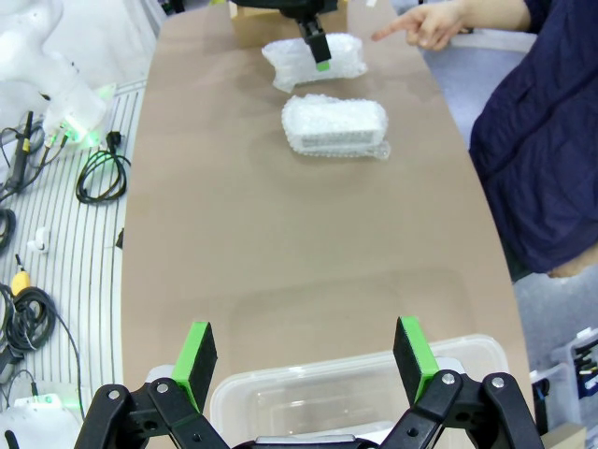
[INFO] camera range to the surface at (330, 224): 499 millimetres
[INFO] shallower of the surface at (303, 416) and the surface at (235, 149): the surface at (303, 416)
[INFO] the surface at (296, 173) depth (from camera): 536 millimetres
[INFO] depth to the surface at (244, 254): 491 millimetres
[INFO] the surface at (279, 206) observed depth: 517 millimetres
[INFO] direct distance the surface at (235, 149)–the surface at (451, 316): 432 millimetres
